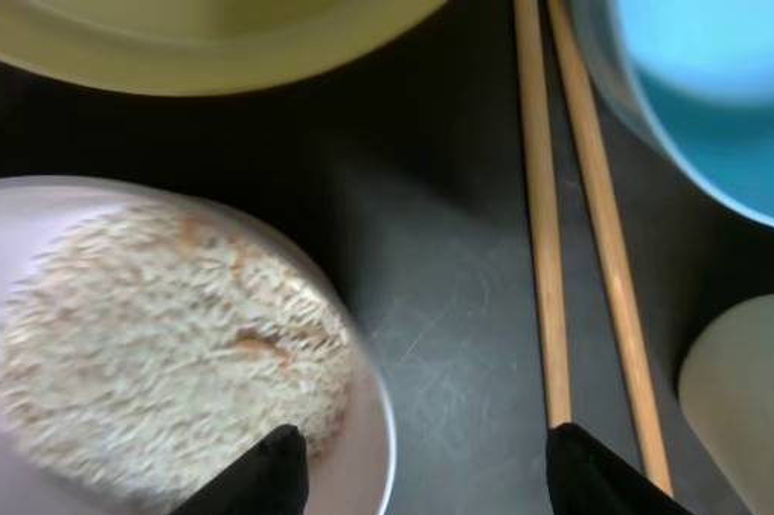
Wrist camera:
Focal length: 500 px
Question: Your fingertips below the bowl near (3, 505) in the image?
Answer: no

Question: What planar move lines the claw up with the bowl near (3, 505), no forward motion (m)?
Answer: 0.118 to the left, 0.048 down

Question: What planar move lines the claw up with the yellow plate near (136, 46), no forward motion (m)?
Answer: 0.064 to the left, 0.070 up

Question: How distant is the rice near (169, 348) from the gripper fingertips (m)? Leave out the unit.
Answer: 0.085

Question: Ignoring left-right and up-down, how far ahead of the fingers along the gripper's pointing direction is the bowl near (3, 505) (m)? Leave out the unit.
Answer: 0.025

